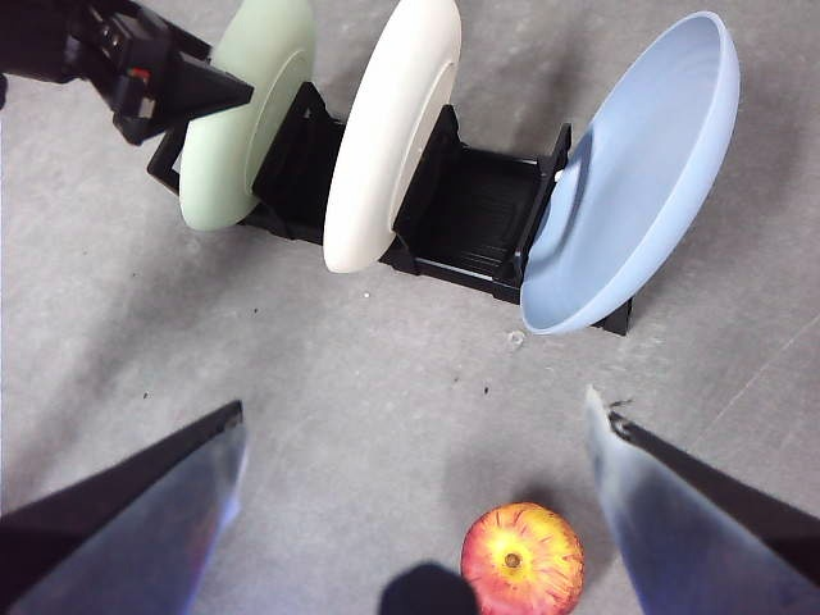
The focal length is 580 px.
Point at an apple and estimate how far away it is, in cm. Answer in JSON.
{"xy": [524, 559], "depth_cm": 32.7}
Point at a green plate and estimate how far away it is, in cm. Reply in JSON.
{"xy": [245, 115], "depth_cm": 39.6}
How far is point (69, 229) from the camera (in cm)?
60.9
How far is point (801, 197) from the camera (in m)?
0.404
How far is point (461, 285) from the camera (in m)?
0.458
